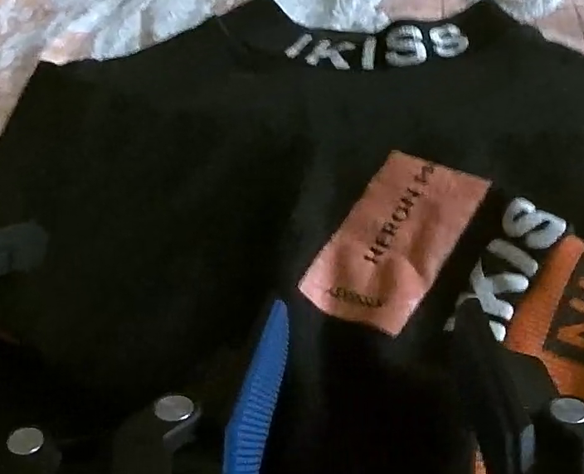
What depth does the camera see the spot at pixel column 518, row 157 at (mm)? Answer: ~184 mm
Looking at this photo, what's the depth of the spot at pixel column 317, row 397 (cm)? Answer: ~14.4 cm
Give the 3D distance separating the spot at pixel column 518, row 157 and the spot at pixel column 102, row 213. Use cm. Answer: ~17.2 cm
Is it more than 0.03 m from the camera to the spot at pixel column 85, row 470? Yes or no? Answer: yes
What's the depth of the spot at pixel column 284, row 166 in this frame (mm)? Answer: ~199 mm
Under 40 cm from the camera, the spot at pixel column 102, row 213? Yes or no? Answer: yes
